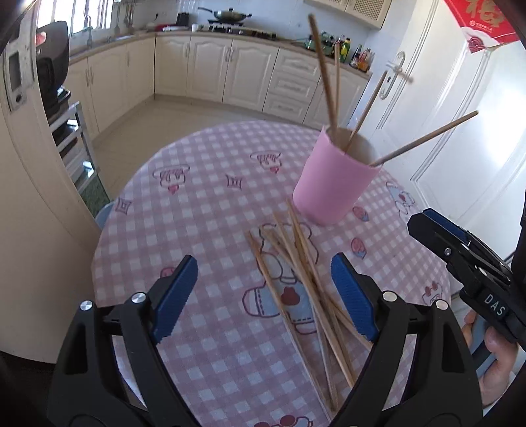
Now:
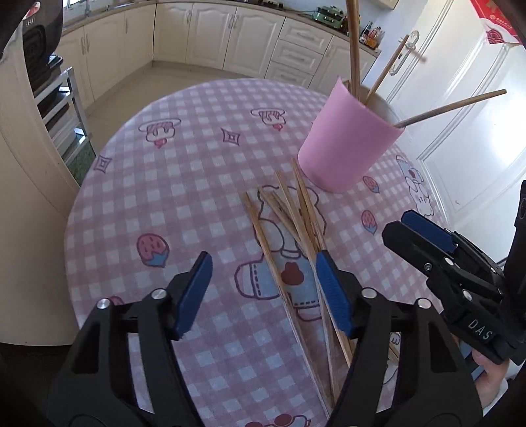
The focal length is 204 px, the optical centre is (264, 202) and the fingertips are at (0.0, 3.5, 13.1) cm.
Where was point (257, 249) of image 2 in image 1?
[260, 277]
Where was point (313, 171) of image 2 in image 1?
[305, 209]
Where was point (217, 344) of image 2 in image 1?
[229, 354]
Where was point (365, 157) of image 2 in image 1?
[350, 194]
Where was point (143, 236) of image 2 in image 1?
[165, 269]
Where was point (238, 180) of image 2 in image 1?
[242, 220]
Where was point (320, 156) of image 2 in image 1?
[310, 196]
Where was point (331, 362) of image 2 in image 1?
[328, 369]
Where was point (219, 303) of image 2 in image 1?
[230, 321]
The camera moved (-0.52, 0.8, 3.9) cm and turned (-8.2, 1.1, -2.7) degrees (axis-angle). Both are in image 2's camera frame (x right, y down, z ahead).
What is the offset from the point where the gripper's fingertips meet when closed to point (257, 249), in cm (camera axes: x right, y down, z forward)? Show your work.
Same point in image 1: (260, 277)
Lens distortion: small
With the camera's turn undone = (260, 277) rotated by (8.2, -1.1, 2.7) degrees = (254, 245)
Disparity in y = 245 - 249 = -4 px, too small to triangulate
Depth by eye ≈ 16.8 cm
Right of the camera = (x - centre x) × depth / focal length = (257 - 264) × 16.8 / 204 = -0.6 cm
Down from the camera = (y - centre y) × depth / focal length = (249 - 202) × 16.8 / 204 = 3.9 cm
From the fingertips = (right, down, depth) - fingertips = (-0.6, 3.9, 16.8) - (0.0, 3.5, 13.1) = (-0.6, 0.4, 3.7) cm
Is that point where the fingertips would close? no
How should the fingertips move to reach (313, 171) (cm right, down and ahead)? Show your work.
Same point in image 1: (305, 209)
Lens distortion: small
With the camera's turn undone = (305, 209) rotated by (8.2, -1.1, 2.7) degrees = (301, 182)
Disparity in x = 301 - 313 = -12 px
Pixels from centre = 301 - 264 = 37 px
Depth = (focal length × move right - pixels from centre × move ahead) / disparity = (204 × (-0.52) - 37 × 3.9) / (-12) = (-106.08 - 144.3) / (-12) = -250.38 / (-12) = 20.9 cm
Right of the camera ≈ 5.1 cm
Down from the camera ≈ -3.3 cm
From the fingertips = (right, down, depth) - fingertips = (5.1, -3.3, 20.9) - (0.0, 3.5, 13.1) = (5.1, -6.8, 7.8) cm
Is that point where the fingertips would close? no
